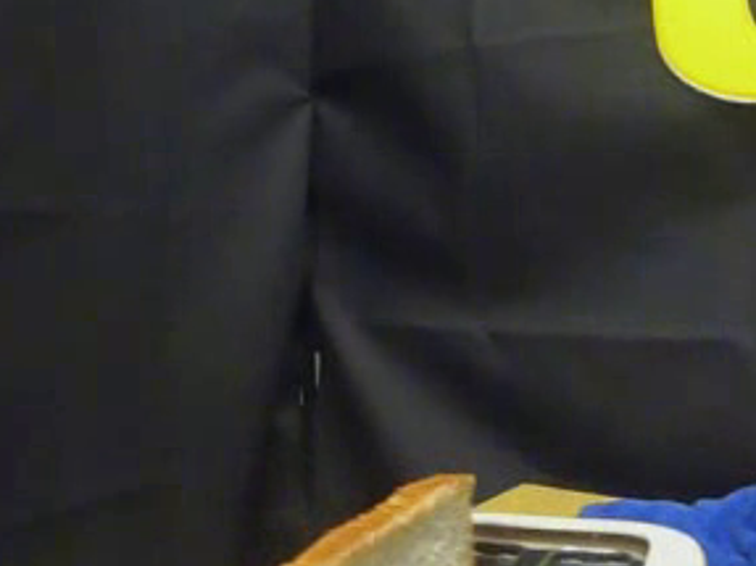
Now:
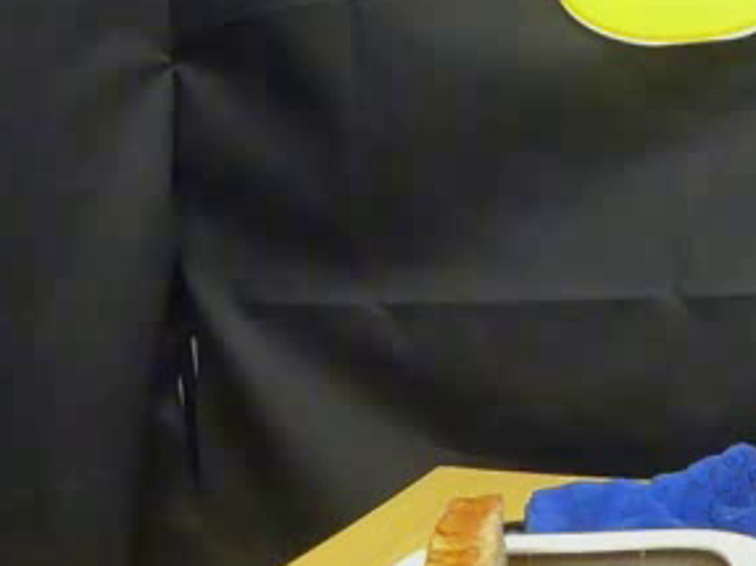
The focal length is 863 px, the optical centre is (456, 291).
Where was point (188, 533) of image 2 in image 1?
[294, 529]
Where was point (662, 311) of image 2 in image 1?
[742, 352]
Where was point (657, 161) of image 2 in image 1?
[746, 211]
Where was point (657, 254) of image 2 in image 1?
[741, 298]
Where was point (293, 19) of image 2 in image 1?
[423, 63]
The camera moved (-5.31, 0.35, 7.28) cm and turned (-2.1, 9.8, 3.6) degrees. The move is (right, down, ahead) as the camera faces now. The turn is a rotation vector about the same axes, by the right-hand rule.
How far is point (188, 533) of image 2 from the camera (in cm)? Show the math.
In image 1: (294, 529)
Lens distortion: too large to triangulate
Estimated depth ~ 101.1 cm
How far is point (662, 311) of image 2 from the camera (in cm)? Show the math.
In image 1: (742, 352)
Lens distortion: too large to triangulate
Estimated depth ~ 82.8 cm
